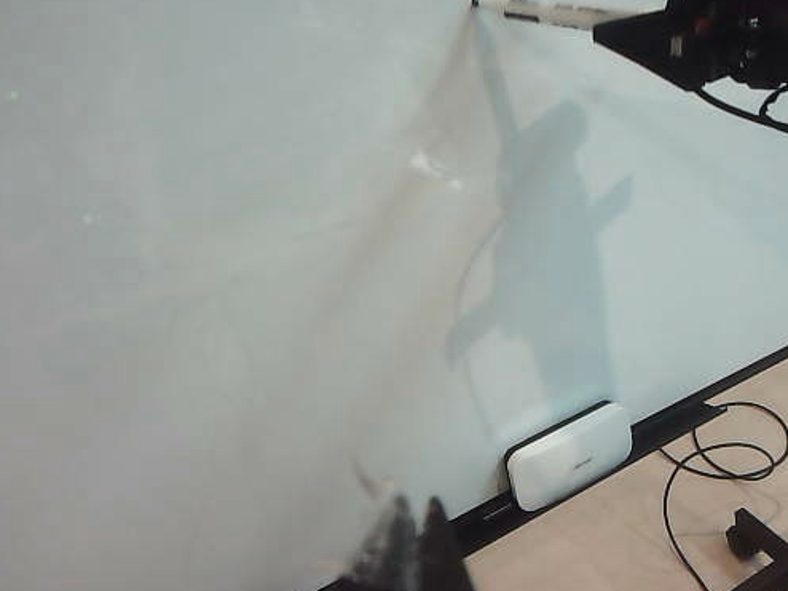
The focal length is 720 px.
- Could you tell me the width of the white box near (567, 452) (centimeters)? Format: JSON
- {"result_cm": 6.5}
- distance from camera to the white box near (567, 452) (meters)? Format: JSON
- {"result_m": 0.668}
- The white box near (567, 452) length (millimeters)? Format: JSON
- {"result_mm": 132}
